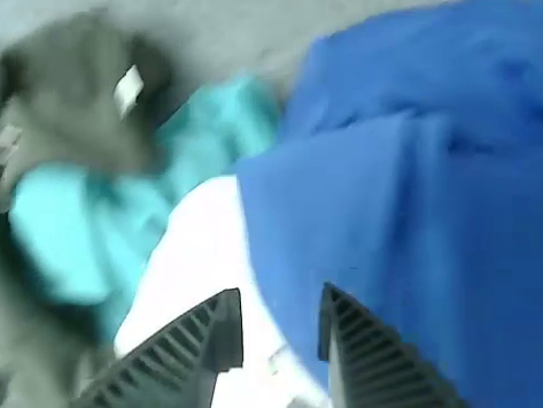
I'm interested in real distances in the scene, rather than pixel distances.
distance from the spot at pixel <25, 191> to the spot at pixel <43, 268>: 4.0 cm.
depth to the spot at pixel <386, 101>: 25.1 cm.
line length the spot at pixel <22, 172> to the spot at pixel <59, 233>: 3.9 cm.
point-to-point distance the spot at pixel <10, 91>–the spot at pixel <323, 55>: 16.4 cm.
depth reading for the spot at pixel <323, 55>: 27.2 cm.
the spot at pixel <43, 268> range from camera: 26.6 cm.
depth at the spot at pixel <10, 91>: 27.3 cm.
